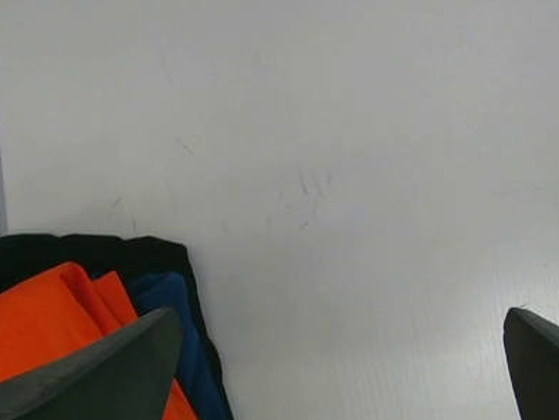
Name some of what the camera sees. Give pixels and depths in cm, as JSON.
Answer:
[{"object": "orange t-shirt", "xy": [17, 332], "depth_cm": 35.4}]

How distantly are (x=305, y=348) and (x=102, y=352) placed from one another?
0.327m

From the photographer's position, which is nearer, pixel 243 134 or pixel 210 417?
pixel 210 417

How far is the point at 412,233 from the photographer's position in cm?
41.4

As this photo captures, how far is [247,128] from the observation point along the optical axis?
1.513 ft

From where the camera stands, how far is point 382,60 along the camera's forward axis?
0.438 m

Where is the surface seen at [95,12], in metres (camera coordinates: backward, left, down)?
(-0.512, 0.156, -0.169)

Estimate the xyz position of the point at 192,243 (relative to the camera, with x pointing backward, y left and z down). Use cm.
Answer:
(-46.1, 6.9, 2.8)

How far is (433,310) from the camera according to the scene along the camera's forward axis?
0.402 m

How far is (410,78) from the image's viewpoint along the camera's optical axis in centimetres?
43.0

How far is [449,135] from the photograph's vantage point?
16.39 inches

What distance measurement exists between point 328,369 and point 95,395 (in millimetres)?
334

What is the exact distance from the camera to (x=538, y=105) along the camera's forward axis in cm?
40.1

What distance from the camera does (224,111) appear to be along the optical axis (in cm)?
46.9

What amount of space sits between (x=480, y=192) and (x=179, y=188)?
0.786ft

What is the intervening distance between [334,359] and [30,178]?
0.999 ft

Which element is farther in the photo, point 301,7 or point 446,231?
point 301,7

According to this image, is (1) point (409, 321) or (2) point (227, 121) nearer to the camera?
(1) point (409, 321)
